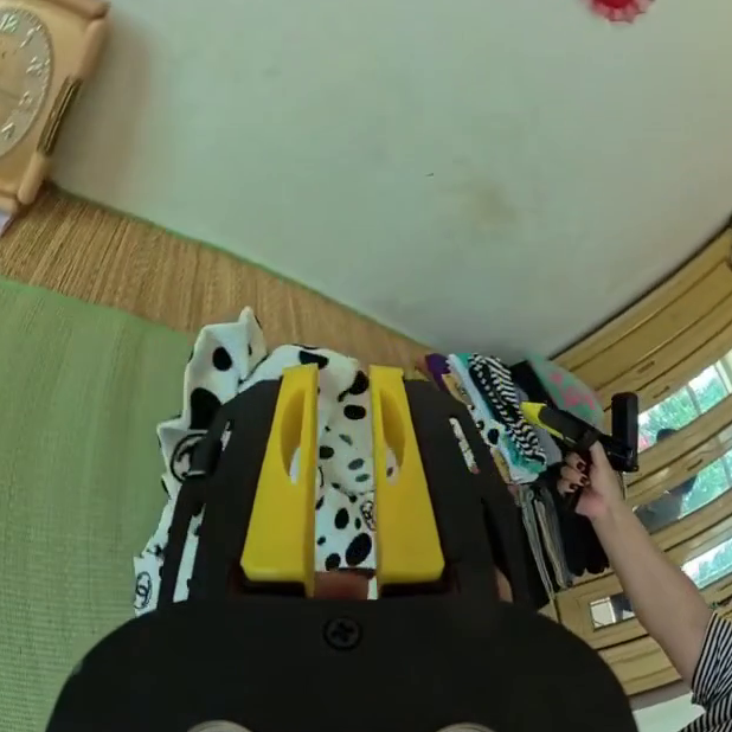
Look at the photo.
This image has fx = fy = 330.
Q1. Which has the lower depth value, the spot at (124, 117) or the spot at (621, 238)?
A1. The spot at (124, 117)

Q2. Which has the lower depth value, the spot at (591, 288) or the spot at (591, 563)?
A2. The spot at (591, 563)

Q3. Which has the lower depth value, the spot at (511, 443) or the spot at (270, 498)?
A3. The spot at (270, 498)

